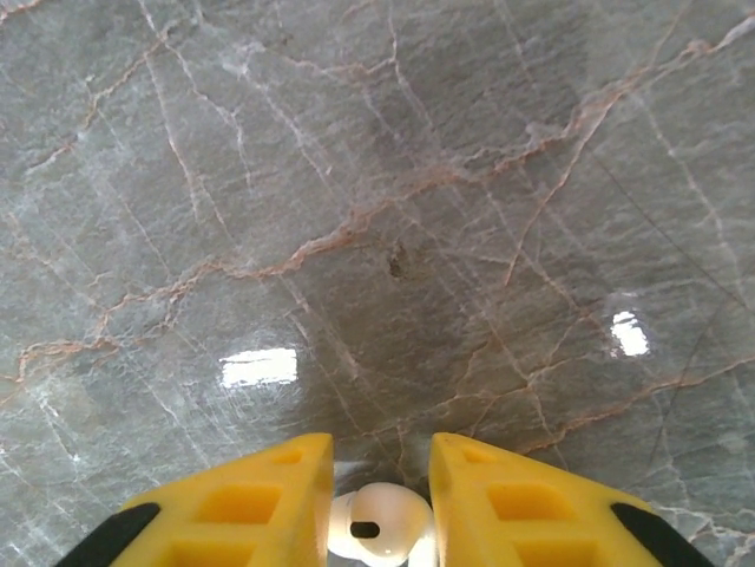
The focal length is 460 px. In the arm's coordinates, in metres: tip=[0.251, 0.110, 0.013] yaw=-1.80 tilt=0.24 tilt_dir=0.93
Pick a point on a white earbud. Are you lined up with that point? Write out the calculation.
White earbud: pixel (378, 526)
Where the gripper would land: (384, 450)
Gap right in the picture ≈ 0.000 m
Gap up in the picture ≈ -0.012 m
Picture right, in the arm's axes = (cos(yaw), sin(yaw)) = (cos(-1.80), sin(-1.80)) = (-0.227, -0.974)
Picture up, in the arm's axes = (-sin(yaw), cos(yaw)) = (0.974, -0.227)
Move = gap right × picture right + gap up × picture up = 0.000 × (-0.227, -0.974) + (-0.012) × (0.974, -0.227) = (-0.012, 0.003) m
New position = tip + move = (0.251, 0.110) + (-0.012, 0.003) = (0.239, 0.113) m
Distance to move = √((-0.012)² + 0.003²) = 0.012 m
Lined up (within 0.02 m)? 0.012 < 0.02, so yes
